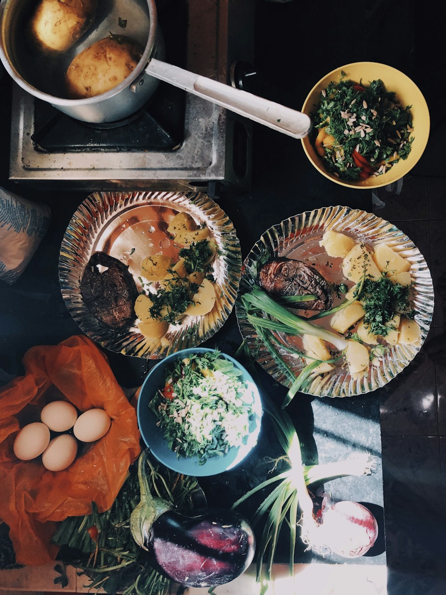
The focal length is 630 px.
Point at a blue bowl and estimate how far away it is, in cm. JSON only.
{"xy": [158, 435], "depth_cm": 87.7}
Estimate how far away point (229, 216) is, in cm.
91.2
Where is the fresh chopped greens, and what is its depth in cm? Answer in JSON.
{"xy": [204, 407], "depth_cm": 85.5}
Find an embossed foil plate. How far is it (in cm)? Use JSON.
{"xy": [310, 253], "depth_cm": 89.5}
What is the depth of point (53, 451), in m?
0.876
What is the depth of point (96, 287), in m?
0.878
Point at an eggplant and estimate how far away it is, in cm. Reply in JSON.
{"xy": [191, 540], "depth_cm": 83.5}
